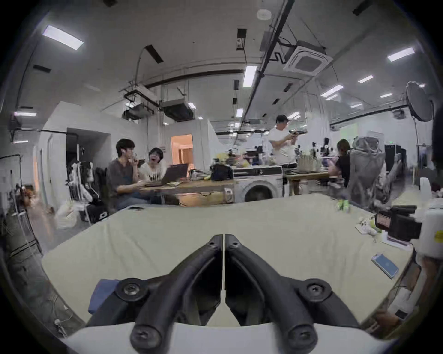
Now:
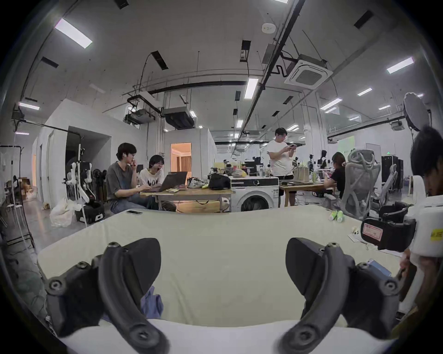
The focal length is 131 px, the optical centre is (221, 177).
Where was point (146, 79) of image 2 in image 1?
[141, 74]
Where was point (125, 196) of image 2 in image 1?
[127, 192]
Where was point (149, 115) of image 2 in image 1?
[147, 109]
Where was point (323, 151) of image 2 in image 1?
[326, 139]
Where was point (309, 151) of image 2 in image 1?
[312, 139]
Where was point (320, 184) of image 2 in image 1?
[324, 172]
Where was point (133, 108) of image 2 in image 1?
[131, 104]
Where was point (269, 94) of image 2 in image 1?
[269, 82]
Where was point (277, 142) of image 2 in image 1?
[279, 130]
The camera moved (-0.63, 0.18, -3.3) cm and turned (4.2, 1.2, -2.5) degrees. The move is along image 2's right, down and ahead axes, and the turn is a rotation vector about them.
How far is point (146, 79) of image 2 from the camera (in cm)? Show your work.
Same point in image 1: (141, 74)
Lens distortion: too large to triangulate
Depth ≈ 424.1 cm
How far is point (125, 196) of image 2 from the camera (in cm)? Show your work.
Same point in image 1: (127, 192)
Lens distortion: too large to triangulate
Depth ≈ 118.0 cm
